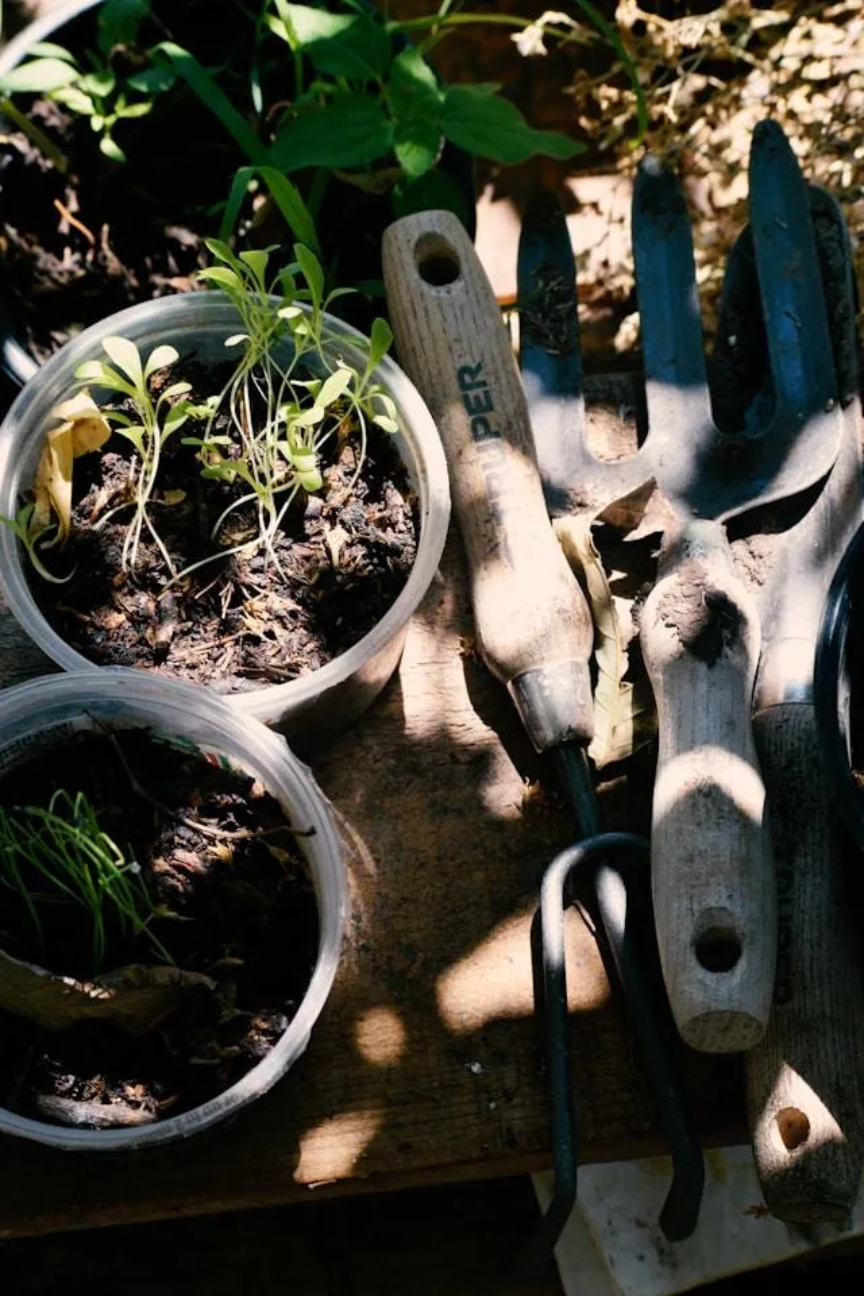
Operator: Estimate the distance from the camera to the curved metal claw near (644, 1032). (Unit: centimeters) Digits only.
Robot: 43.9
Operator: Roughly how far is the curved metal claw near (644, 1032) from the spot at pixel (594, 743) in the actual scene (centimeters)? Digits only.
Robot: 6.8
Operator: If I'm looking through this camera, how far away is the metal fork tine near (560, 371) (centimeters)? Digits only.
Robot: 50.1
Operator: Say the depth of the worn wooden grip near (493, 471). (Unit: centimeters) Digits only.
Robot: 47.3
Operator: i need the depth for the spot at pixel (594, 743)
(Unit: centimeters) Digits only.
Robot: 47.1
Operator: Give me the direct distance from the metal fork tine near (560, 371) to the worn wooden grip near (493, 471). (Unit: centimeters) Digits only.
Robot: 4.2
Operator: Depth reading at the spot at pixel (143, 1069) (centimeters)? Digits only.
Robot: 42.6
